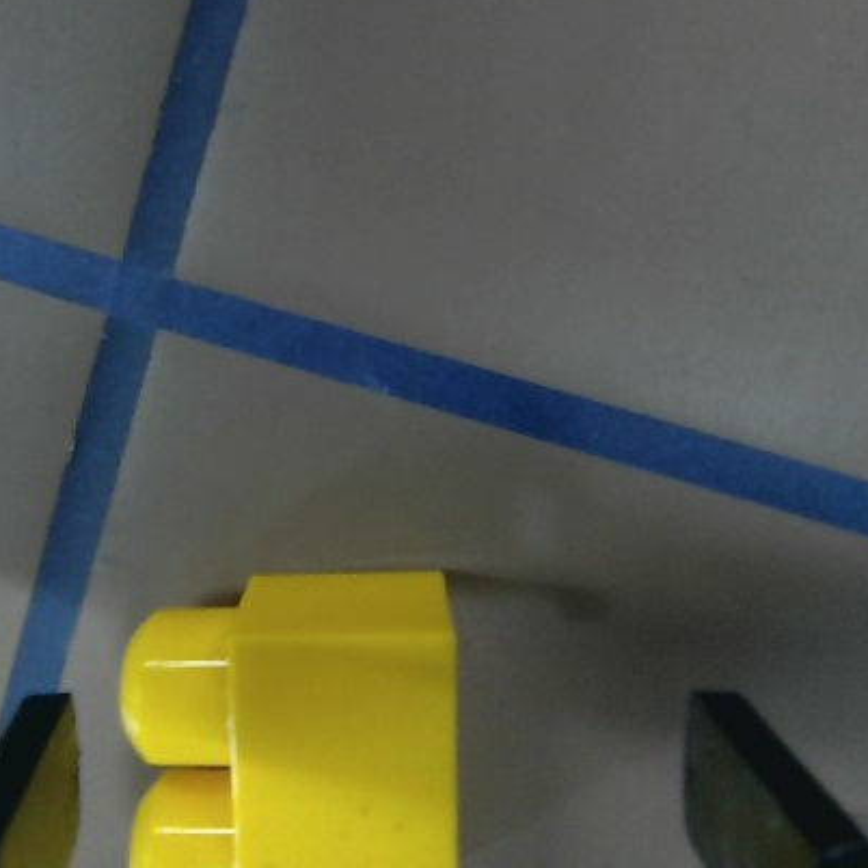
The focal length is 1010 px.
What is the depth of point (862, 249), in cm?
18.1
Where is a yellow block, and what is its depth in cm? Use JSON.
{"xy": [331, 672], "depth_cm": 16.6}
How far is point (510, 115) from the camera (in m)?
0.18
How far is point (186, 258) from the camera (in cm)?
18.5
